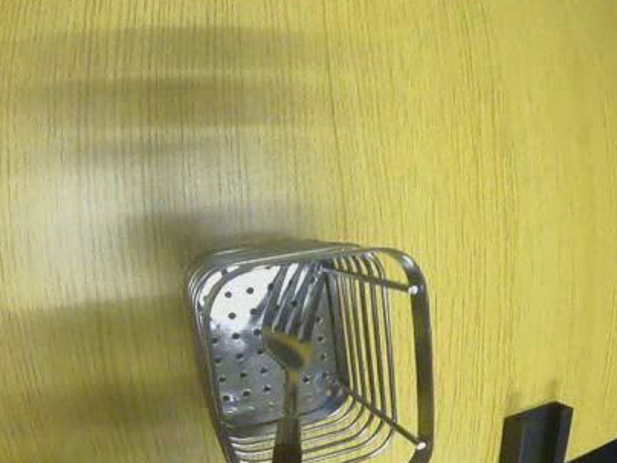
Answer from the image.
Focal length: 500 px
which farther the surface at (510,74) or the surface at (374,338): The surface at (510,74).
depth at the surface at (87,136): 9.1 inches.
distance camera to the surface at (89,83): 9.1 inches.
